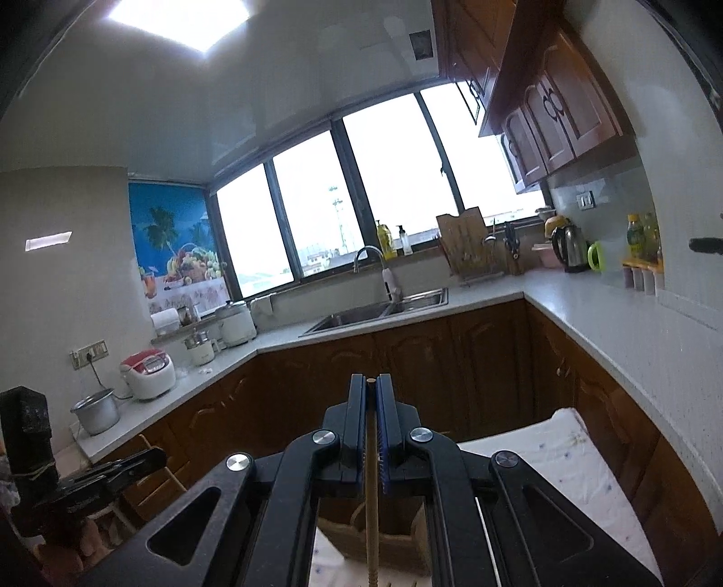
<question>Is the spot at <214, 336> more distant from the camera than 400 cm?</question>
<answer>No</answer>
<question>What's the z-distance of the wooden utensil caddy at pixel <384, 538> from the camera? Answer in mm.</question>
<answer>I'd say 231 mm.</answer>
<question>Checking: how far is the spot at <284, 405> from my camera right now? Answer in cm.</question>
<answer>About 157.4 cm from the camera.</answer>
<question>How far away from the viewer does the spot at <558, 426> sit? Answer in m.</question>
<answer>The spot at <558, 426> sits about 0.411 m away.</answer>
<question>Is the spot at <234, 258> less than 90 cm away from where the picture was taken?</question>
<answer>No</answer>
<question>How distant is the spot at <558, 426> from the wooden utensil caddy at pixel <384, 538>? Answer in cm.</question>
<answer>Roughly 39.7 cm.</answer>
